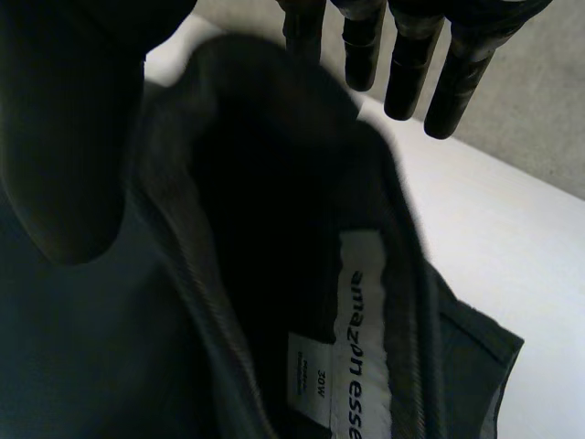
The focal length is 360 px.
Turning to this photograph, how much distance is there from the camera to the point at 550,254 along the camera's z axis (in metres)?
0.478

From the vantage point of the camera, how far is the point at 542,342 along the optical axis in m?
0.402

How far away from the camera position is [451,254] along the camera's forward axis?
0.441m

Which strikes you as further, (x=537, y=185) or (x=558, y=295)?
(x=537, y=185)

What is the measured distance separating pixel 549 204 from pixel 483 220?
6.38 inches

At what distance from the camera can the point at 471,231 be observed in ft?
1.531

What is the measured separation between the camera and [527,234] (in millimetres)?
487

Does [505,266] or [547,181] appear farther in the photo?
[547,181]

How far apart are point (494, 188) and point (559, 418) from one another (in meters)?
0.309

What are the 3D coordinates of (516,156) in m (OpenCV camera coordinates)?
(0.387, -0.101, 0.607)

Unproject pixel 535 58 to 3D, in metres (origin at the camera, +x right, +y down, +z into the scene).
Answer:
(0.370, -0.239, 0.537)

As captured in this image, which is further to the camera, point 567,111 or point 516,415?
point 567,111

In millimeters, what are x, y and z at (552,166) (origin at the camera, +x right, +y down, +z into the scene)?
(434, -82, 588)

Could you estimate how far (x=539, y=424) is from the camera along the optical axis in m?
0.351

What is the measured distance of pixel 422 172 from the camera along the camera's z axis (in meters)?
0.525

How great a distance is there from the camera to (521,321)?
0.411m

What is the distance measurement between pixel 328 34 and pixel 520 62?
0.322 metres

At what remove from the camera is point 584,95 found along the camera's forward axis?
53.0cm

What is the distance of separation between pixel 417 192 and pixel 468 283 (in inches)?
5.32

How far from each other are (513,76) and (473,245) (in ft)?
0.991

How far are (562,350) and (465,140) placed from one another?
1.208ft
